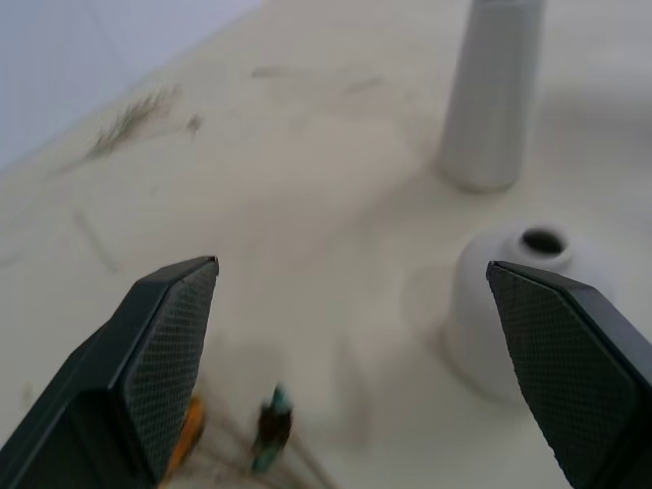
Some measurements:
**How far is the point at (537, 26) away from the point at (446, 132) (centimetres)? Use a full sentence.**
A straight line from the point at (537, 26) to the point at (446, 132) would be 8.4 centimetres long.

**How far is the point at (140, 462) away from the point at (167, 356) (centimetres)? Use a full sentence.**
A straight line from the point at (140, 462) to the point at (167, 356) would be 1.7 centimetres long.

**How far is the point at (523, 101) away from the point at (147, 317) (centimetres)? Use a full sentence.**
A straight line from the point at (523, 101) to the point at (147, 317) would be 27.9 centimetres long.

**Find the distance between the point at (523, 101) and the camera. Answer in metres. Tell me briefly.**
The point at (523, 101) is at a depth of 0.266 metres.

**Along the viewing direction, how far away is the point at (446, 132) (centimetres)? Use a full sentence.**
In this image, the depth of the point at (446, 132) is roughly 29.5 centimetres.

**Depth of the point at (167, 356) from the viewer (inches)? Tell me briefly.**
The point at (167, 356) sits 2.8 inches from the camera.

